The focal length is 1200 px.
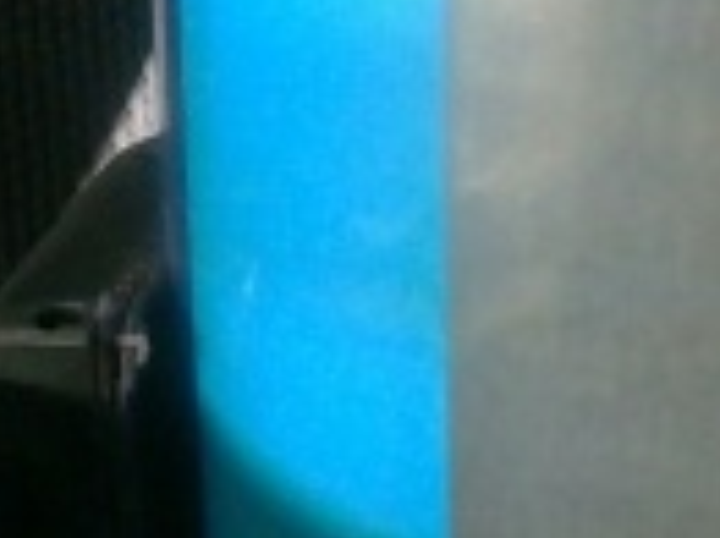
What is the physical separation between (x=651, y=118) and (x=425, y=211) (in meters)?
0.012

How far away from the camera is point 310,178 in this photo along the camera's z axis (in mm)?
62

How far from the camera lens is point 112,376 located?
0.237 ft

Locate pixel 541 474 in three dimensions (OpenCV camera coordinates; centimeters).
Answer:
(0.9, 1.0, 6.2)

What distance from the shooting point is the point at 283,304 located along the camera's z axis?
6.6 centimetres

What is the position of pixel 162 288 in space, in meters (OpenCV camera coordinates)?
(-0.012, 0.001, 0.078)

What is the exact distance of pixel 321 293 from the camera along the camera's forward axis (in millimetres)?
64

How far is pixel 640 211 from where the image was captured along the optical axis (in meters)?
0.056

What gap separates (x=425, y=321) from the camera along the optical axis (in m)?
0.061

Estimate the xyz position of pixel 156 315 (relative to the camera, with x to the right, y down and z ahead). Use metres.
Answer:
(-0.013, 0.003, 0.077)

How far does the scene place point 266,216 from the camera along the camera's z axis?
0.213 ft

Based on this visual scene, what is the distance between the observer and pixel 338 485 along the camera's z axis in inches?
2.64

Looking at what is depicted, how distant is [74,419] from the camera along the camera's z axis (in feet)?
0.239
